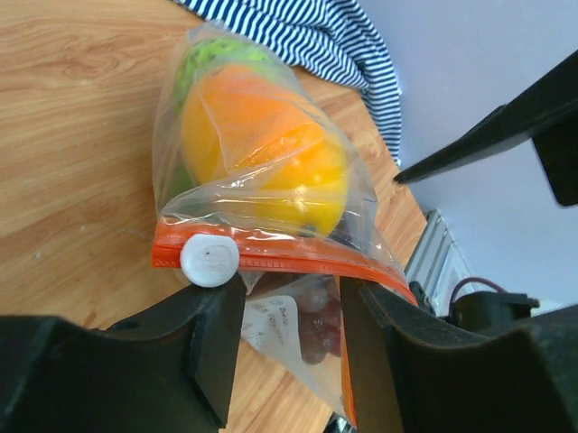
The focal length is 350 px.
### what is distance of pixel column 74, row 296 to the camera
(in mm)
Approximately 212 millimetres

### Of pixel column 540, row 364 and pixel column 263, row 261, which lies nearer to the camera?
Pixel column 540, row 364

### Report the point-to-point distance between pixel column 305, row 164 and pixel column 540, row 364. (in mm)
Approximately 112 millimetres

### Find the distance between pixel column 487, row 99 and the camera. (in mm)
Approximately 551 millimetres

